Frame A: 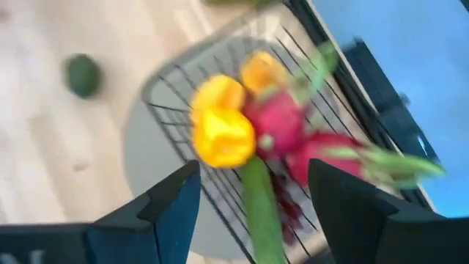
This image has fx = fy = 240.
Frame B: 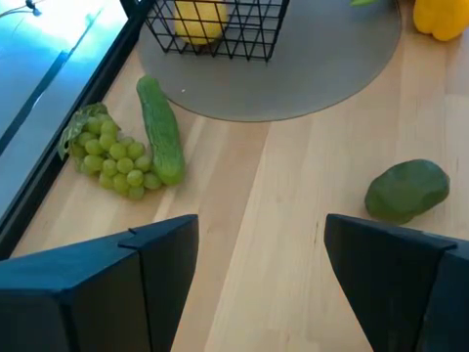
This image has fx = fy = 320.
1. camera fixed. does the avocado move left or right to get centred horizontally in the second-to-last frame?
right
